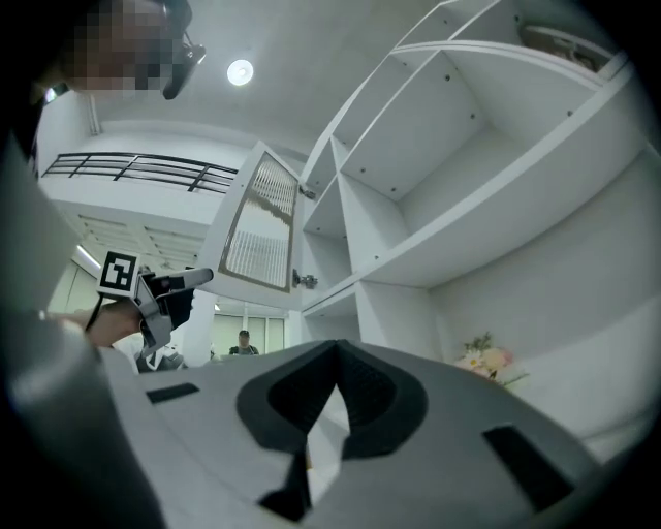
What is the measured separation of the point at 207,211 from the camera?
151.2 cm

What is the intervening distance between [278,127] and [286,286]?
477.9cm

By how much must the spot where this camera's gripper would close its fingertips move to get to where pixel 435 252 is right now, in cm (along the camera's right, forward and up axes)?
(14.2, 8.4, 6.7)

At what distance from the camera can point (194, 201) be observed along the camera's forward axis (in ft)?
4.785

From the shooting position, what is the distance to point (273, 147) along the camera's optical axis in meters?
3.024

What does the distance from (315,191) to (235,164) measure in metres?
2.944

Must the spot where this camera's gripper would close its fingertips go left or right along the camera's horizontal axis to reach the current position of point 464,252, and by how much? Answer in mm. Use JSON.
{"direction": "right", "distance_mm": 201}

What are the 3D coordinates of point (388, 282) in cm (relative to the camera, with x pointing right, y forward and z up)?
(9.9, 27.9, -3.6)

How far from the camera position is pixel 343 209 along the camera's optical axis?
0.342 metres

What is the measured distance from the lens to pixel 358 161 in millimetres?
376

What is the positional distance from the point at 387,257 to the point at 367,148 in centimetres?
31.8

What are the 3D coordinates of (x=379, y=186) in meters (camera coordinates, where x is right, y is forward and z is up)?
(0.139, 0.452, 0.241)

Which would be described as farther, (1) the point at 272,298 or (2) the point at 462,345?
(1) the point at 272,298

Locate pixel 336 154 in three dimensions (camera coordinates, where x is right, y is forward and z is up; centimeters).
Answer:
(0.2, 45.8, 36.2)

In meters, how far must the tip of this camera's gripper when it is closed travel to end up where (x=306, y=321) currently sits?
0.367

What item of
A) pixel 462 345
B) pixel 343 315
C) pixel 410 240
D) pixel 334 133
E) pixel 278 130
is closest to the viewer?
pixel 410 240

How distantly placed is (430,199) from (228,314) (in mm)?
6323

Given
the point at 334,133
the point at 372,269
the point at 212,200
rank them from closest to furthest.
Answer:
the point at 372,269
the point at 334,133
the point at 212,200

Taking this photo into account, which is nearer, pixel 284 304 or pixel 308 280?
pixel 284 304

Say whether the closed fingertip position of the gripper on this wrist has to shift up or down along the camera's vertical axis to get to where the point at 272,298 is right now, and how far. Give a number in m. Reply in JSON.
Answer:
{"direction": "down", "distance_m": 0.047}

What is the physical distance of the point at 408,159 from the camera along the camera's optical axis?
36.8cm

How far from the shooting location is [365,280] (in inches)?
10.11

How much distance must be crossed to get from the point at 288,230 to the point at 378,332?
0.469 m

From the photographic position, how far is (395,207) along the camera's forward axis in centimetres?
48.6

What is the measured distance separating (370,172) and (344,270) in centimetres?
37.1

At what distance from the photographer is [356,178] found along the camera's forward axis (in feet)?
1.384

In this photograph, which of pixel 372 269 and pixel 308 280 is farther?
pixel 308 280
